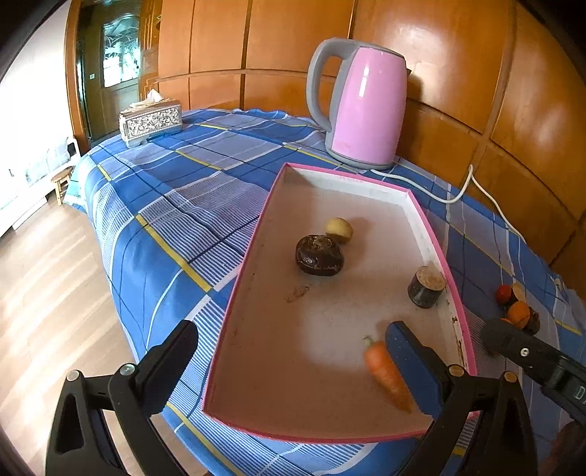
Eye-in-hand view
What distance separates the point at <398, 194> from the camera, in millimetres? The camera is 296 mm from the point at <398, 194>.
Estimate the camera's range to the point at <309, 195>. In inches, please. Roughly 11.5 in from the viewpoint.
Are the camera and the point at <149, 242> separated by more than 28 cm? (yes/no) No.
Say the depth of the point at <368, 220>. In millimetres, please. About 270 mm.
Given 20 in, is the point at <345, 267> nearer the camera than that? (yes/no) Yes.
